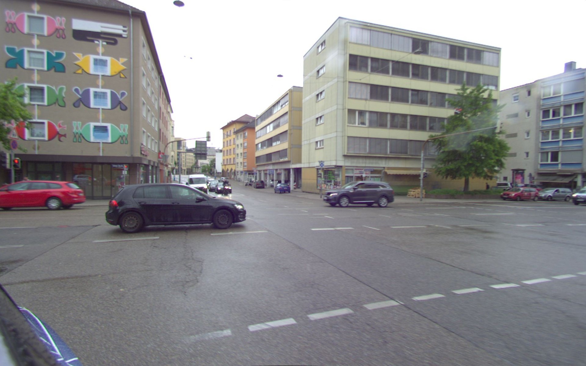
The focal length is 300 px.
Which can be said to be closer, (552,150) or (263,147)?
(552,150)

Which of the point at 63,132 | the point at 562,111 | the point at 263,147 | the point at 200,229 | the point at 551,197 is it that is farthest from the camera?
the point at 263,147

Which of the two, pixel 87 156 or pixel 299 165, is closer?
pixel 87 156

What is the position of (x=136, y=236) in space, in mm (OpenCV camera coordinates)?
(-4395, 1546, 8832)

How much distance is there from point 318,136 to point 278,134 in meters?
17.7

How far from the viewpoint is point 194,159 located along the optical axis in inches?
2398

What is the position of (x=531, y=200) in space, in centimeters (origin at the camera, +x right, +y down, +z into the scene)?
(2532, 188, 3176)

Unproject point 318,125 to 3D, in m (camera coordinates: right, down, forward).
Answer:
(3.86, -7.08, 39.05)

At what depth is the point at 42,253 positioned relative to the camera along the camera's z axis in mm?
6757

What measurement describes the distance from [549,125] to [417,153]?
19012 mm

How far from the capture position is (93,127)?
25.9 meters

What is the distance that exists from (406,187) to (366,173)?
11097 mm

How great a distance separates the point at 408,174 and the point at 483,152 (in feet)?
27.4

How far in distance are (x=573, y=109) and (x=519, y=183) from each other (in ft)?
38.5

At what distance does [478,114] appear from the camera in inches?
1262

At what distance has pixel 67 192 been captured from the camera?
1533 cm

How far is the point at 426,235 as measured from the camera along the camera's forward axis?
9716 millimetres

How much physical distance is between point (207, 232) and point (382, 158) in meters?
29.5

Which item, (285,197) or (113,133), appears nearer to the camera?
(113,133)

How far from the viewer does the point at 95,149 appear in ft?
85.4

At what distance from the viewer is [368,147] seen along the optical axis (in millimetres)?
34902

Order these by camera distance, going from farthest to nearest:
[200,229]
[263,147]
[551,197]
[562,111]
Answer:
[263,147] → [562,111] → [551,197] → [200,229]

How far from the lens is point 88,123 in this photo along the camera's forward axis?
2580cm
